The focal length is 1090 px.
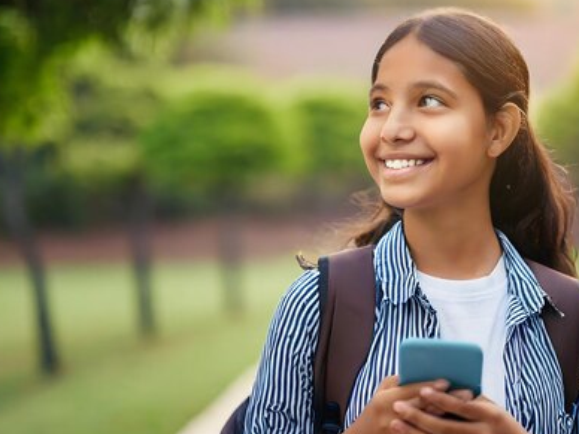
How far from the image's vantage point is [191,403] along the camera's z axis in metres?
8.99

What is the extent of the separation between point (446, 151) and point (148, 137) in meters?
13.5

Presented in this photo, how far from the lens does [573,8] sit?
174 feet

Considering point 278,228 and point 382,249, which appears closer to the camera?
point 382,249

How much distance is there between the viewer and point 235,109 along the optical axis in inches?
624

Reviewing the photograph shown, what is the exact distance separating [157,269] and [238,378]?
20006 millimetres

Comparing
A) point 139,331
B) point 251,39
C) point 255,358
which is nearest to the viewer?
point 255,358

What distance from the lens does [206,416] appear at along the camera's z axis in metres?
7.78

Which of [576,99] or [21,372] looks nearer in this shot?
[21,372]

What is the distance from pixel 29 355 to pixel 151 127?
11.8 feet

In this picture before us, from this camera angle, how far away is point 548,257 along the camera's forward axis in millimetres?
2079

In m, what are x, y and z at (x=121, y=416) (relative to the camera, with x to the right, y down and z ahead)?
(-1.33, 1.59, 8.69)

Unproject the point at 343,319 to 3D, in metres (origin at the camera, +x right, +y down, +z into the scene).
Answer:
(0.09, 0.17, 1.77)

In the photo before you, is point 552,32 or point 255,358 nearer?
point 255,358

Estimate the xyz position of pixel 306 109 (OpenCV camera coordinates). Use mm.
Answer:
(363, -2269, 22965)

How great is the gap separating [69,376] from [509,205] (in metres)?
9.84

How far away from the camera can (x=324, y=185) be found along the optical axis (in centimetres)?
3870

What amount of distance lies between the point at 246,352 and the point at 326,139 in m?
11.2

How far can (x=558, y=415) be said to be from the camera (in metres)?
1.81

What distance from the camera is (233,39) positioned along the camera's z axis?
1849 inches

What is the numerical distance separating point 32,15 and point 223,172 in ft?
31.4

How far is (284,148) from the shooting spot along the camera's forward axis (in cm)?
1668

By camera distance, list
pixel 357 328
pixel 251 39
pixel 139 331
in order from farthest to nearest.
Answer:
pixel 251 39, pixel 139 331, pixel 357 328
